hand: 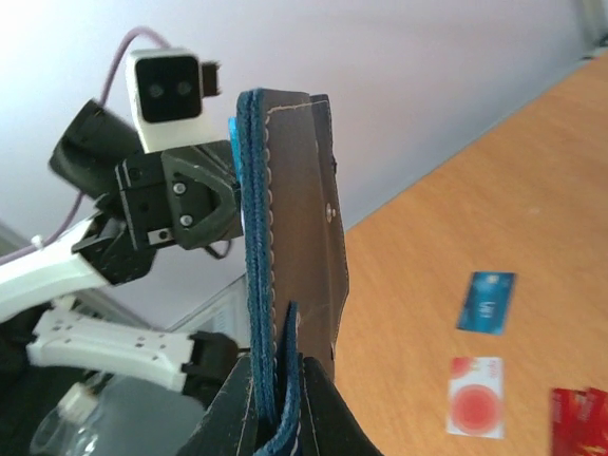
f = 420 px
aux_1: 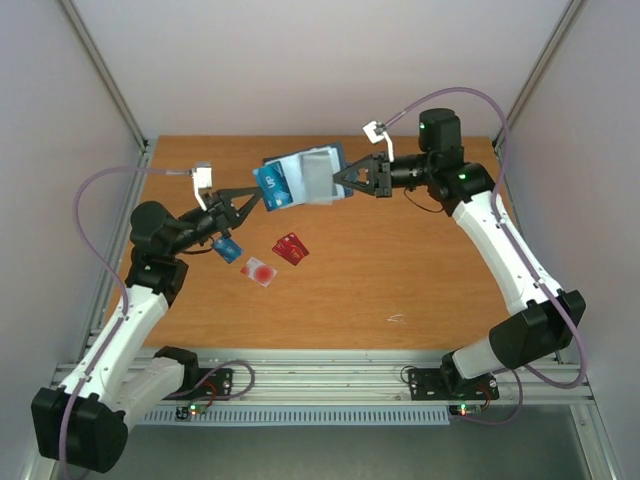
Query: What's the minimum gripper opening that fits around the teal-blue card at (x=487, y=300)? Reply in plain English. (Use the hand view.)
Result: Around 48 millimetres across.
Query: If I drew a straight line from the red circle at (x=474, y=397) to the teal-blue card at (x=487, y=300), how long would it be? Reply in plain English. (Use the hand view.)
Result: Somewhere around 120 millimetres.
